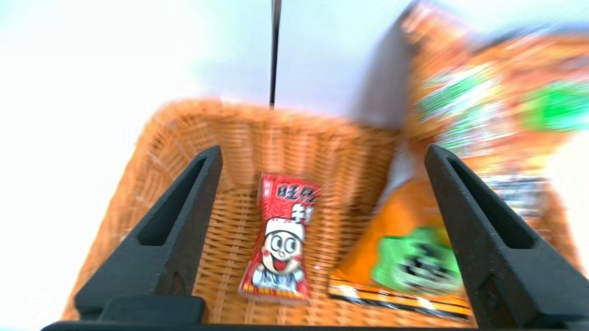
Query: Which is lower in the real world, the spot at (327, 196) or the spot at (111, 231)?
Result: spot at (327, 196)
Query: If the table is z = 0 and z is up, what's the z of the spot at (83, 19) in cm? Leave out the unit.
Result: 13.4
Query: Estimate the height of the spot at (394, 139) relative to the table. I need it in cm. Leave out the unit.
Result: 8.5
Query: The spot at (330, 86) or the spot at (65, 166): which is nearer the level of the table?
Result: spot at (65, 166)
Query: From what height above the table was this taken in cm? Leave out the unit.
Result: 26.0
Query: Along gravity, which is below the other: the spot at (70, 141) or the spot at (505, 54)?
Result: spot at (70, 141)
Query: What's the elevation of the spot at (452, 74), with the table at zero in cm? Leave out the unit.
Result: 16.4
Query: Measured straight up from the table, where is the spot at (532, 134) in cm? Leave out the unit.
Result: 15.6
